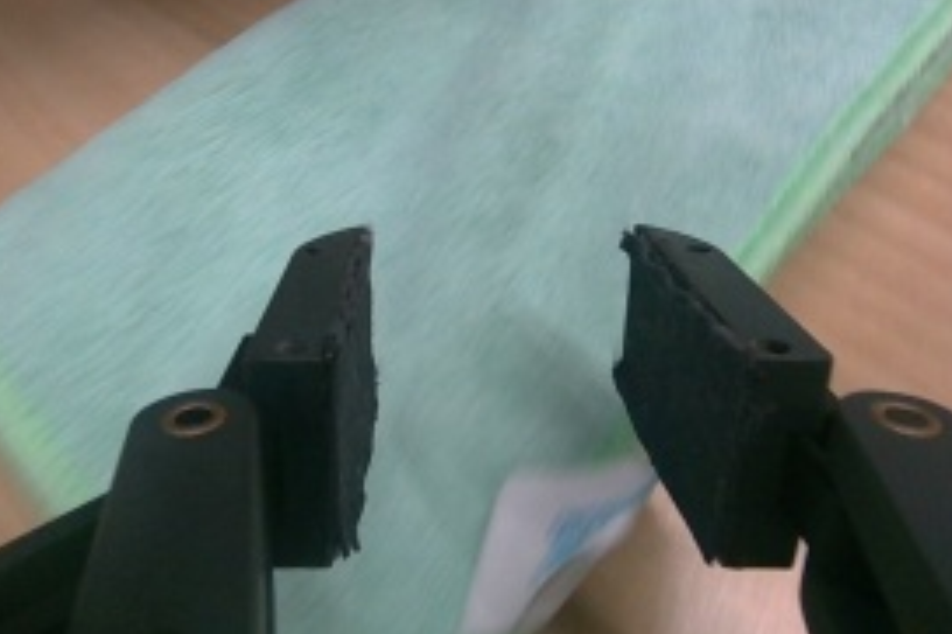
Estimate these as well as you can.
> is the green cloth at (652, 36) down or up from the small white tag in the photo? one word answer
Up
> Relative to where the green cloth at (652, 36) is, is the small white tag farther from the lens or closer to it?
Closer
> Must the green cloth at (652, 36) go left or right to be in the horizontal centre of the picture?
Left
